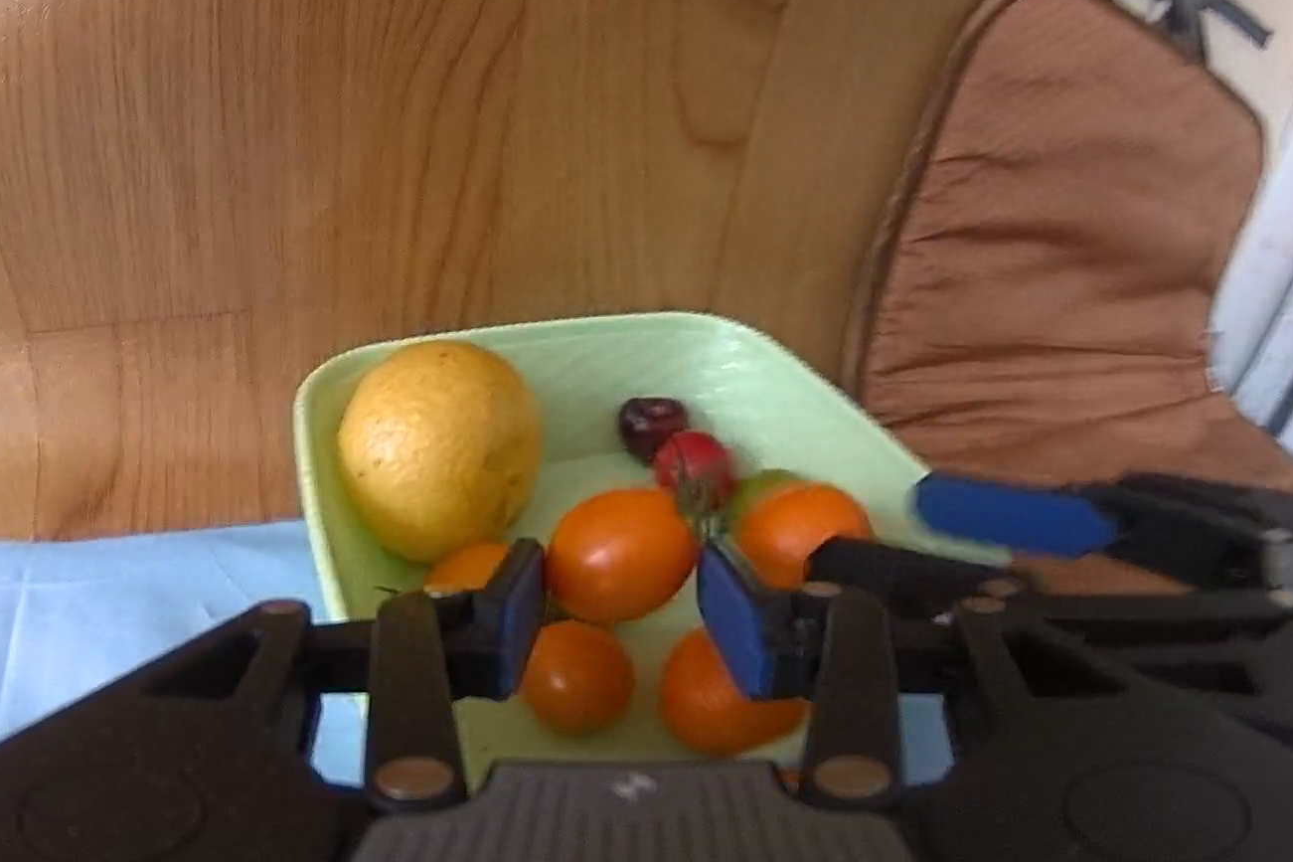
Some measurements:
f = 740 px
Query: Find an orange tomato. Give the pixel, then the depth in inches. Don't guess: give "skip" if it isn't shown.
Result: <620, 567>, 5.4 in
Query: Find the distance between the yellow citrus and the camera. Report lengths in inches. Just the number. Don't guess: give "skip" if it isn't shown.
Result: 7.3
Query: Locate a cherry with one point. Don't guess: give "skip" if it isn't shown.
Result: <652, 423>
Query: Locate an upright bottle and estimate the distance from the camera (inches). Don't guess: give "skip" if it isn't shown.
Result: skip
